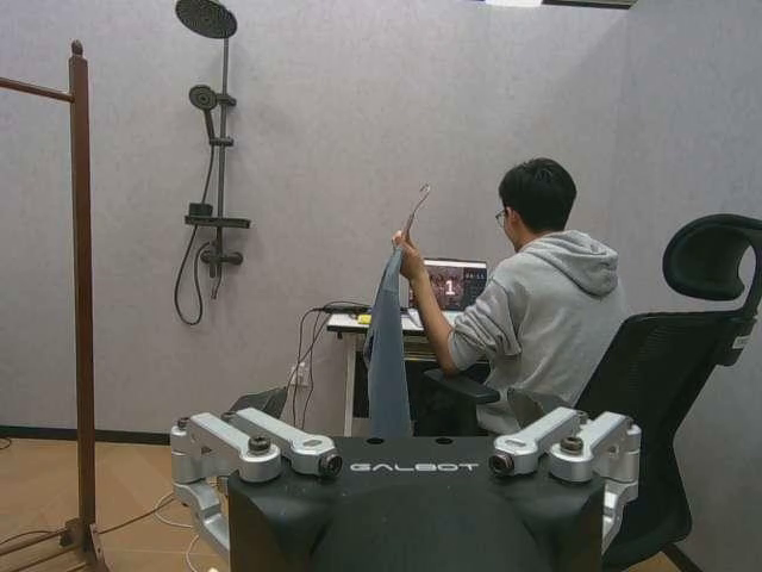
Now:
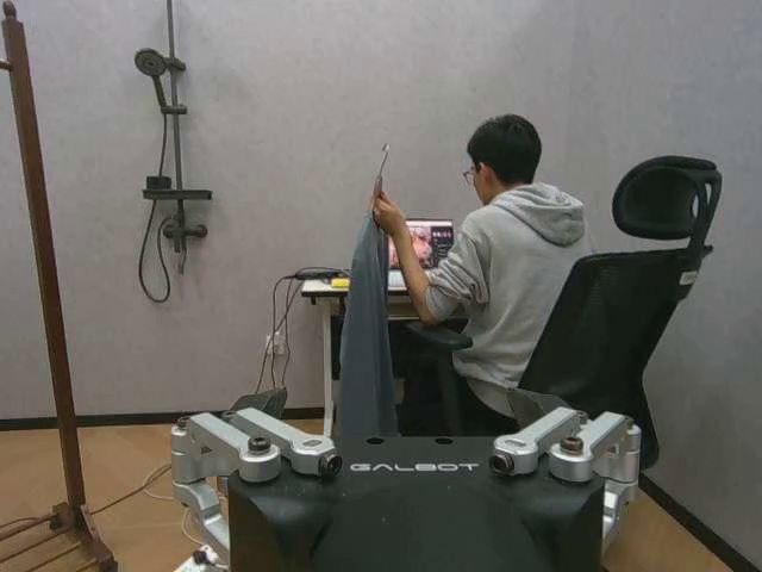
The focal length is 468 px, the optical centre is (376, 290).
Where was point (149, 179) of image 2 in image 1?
[192, 206]
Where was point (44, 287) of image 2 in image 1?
[78, 305]
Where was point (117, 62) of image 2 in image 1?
[173, 96]
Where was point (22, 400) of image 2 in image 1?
[54, 410]
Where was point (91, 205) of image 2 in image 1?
[136, 227]
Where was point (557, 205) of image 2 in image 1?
[593, 254]
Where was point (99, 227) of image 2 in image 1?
[142, 248]
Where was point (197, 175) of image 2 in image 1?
[237, 205]
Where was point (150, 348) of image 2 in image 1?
[178, 369]
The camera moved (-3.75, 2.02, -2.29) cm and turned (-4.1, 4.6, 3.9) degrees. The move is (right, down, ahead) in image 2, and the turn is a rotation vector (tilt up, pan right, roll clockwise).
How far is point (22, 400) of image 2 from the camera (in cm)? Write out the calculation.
In image 1: (54, 410)
Lens distortion: small
Without the rotation = (54, 410) rotated by (4.1, -4.6, -3.9) degrees = (10, 405)
Disparity in x = 10 - 22 = -12 px
Pixels from centre = 10 - 376 = -366 px
Depth = (focal length * move right - pixels from centre * move ahead) / disparity = (468 * (-3.75) - (-366) * (-2.29)) / (-12) = (-1755 - 838.14) / (-12) = -2593.14 / (-12) = 216.1 cm
